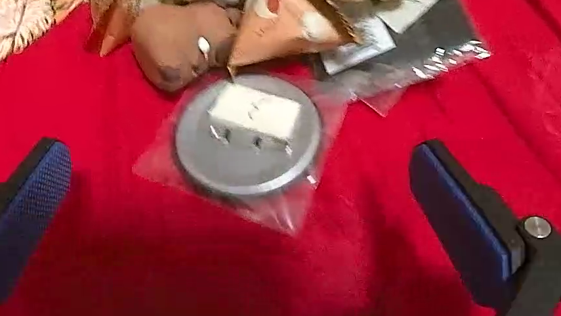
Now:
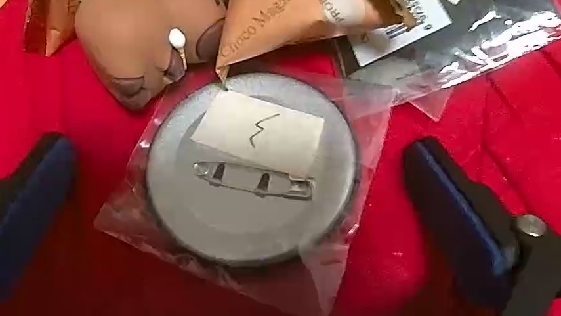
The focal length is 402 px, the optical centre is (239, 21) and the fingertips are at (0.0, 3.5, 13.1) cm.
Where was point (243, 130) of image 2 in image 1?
[244, 109]
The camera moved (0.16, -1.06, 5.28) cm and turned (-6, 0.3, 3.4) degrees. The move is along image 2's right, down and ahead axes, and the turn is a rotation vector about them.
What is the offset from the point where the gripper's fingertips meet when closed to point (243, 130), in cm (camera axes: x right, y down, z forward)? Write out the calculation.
Match in image 1: (244, 109)
Lens distortion: small
Corrected for the turn = (244, 109) rotated by (6, -0.3, -3.4) degrees = (246, 65)
Shift in y = 65 - 130 = -65 px
Pixels from centre = 65 - 21 = 44 px
Depth = (focal length × move down - pixels from centre × move ahead) / shift = (402 × (-1.06) - 44 × 5.28) / (-65) = (-426.12 - 232.32) / (-65) = -658.44 / (-65) = 10.1 cm
Right of the camera = (x - centre x) × depth / focal length = (243 - 239) × 10.1 / 402 = 0.1 cm
Down from the camera = (y - centre y) × depth / focal length = (130 - 21) × 10.1 / 402 = 2.7 cm
From the fingertips = (right, down, depth) - fingertips = (0.1, 2.7, 10.1) - (0.0, 3.5, 13.1) = (0.1, -0.8, -3.0) cm
If I closed now, would that point be between the fingertips? maybe
